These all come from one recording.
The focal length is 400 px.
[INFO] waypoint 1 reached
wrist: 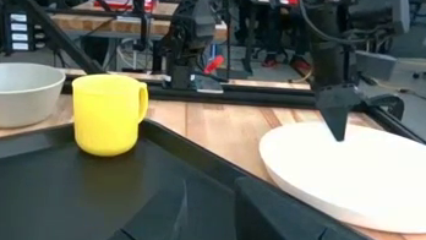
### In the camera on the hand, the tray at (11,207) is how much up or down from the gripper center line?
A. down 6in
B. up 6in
A

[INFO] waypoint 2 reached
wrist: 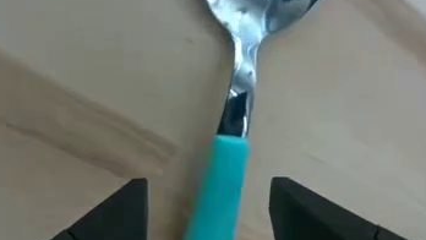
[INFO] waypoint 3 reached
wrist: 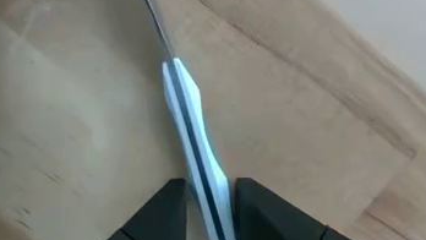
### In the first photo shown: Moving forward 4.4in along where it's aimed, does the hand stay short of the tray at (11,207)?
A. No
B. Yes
B

